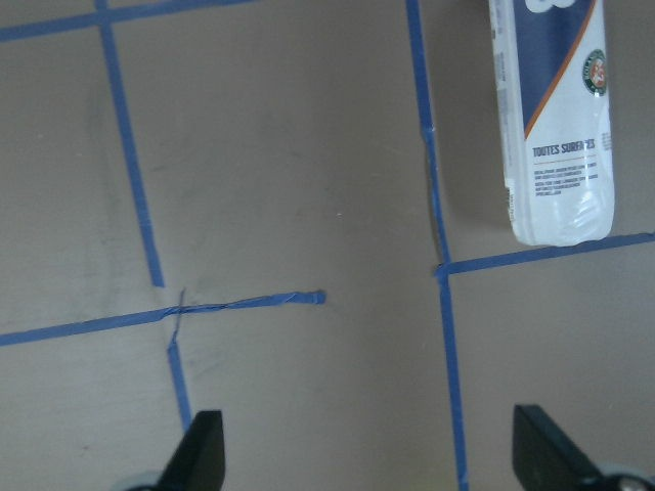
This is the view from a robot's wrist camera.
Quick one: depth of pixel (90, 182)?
15.1 inches
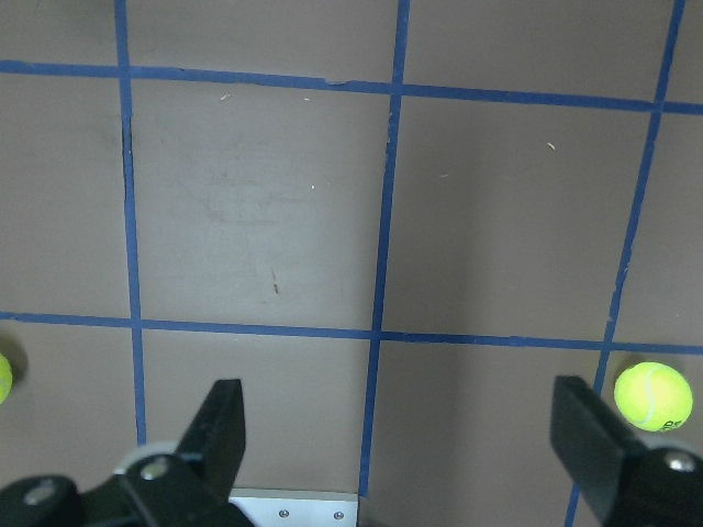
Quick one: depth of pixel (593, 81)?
18.1 inches
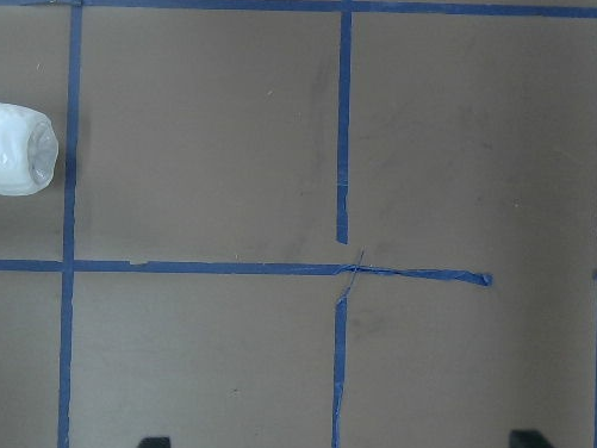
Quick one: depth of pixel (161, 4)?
19.8 inches
